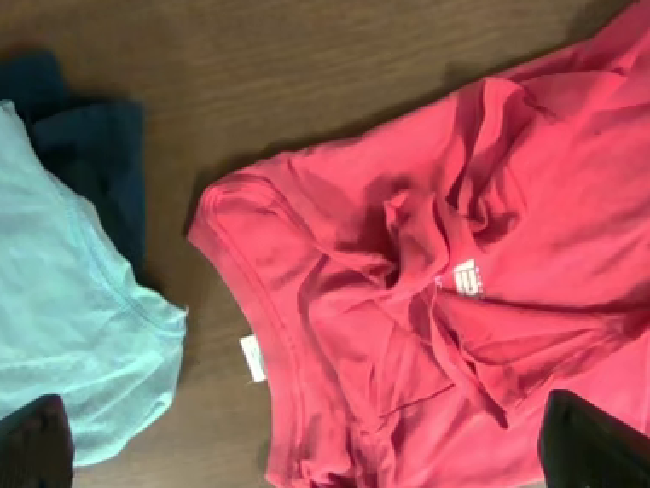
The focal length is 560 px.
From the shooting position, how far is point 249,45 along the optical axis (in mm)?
372

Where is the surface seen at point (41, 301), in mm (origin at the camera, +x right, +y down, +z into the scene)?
(-152, 31, 294)

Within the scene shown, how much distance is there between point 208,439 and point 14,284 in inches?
7.26

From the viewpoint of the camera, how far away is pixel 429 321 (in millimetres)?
379

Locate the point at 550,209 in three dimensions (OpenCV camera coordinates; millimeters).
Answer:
(154, -24, 383)

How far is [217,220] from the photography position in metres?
0.381

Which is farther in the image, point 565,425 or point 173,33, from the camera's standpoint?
point 173,33

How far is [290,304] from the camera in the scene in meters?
0.384

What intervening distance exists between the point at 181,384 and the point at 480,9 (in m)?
0.333

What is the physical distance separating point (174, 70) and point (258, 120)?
0.067m

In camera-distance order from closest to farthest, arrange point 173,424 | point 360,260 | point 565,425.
point 565,425 < point 360,260 < point 173,424

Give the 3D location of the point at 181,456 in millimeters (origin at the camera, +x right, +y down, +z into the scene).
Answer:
(-104, 153, 401)

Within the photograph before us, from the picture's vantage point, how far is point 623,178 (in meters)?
0.382

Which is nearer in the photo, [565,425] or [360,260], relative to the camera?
[565,425]

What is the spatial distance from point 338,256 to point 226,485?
0.618 feet

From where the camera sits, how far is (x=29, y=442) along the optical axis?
0.267ft

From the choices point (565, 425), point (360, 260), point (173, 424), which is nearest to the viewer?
point (565, 425)

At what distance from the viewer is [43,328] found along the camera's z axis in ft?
0.974

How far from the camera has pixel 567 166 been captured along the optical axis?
1.246 feet

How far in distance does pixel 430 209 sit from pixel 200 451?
0.237 m

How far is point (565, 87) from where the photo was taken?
0.375m

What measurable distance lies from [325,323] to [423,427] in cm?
10.1

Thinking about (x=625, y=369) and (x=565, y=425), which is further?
(x=625, y=369)
